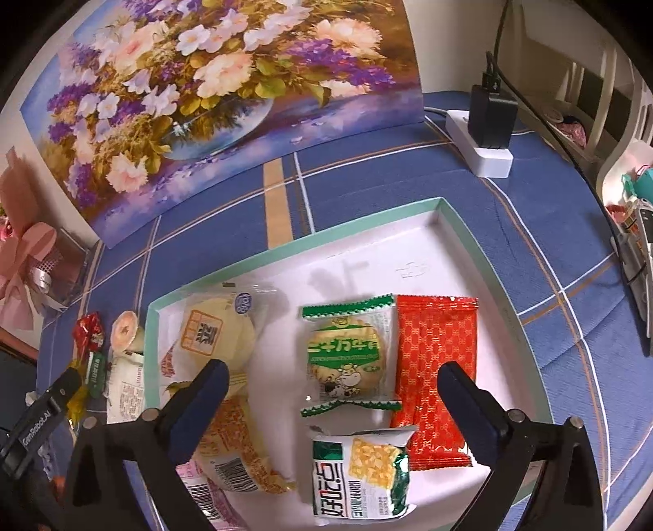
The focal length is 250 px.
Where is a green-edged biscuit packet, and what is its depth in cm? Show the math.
Location: (352, 366)
Opposite edges: (308, 358), (390, 353)
Apparent size = sqrt((390 - 308)^2 + (358 - 353)^2) = 82 px
Physical size: about 5.2 cm
Depth = focal length * physical size / apparent size = 250 * 5.2 / 82 = 15.9 cm
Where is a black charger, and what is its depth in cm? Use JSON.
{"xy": [493, 108], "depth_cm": 15.4}
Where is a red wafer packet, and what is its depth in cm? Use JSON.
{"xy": [436, 327], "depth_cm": 15.8}
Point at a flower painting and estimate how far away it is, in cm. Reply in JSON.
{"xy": [284, 85], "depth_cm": 22.8}
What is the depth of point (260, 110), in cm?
24.8
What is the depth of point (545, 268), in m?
0.163
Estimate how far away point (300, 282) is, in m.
0.207
